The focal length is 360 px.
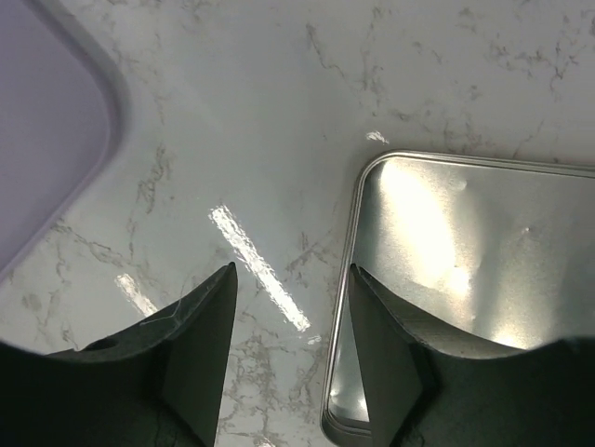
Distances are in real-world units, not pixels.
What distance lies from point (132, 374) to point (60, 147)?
0.615ft

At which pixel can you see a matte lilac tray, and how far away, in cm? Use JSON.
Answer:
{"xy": [46, 121], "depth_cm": 19.4}

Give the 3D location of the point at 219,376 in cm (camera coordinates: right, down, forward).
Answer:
(-2.5, 4.9, 11.7)

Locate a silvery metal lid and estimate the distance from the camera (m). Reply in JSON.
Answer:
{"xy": [466, 243], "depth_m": 0.192}

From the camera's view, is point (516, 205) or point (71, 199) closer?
point (516, 205)

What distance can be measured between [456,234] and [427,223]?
0.054 feet

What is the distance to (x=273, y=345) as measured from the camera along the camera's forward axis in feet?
0.730

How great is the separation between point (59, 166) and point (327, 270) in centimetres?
16.0

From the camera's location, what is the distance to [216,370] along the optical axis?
0.362 feet

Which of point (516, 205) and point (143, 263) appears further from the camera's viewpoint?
point (143, 263)

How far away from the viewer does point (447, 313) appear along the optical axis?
205 millimetres

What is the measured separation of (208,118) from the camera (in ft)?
0.616

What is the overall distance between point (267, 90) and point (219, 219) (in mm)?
73

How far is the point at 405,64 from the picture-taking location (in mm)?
171

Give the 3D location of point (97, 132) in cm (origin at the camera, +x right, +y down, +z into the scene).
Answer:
(-10.7, -4.9, 19.3)

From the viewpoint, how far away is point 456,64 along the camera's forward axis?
0.169m

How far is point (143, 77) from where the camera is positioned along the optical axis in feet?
0.608

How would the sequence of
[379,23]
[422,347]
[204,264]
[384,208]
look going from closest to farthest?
[422,347]
[379,23]
[384,208]
[204,264]

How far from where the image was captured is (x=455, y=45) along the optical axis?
0.167 m
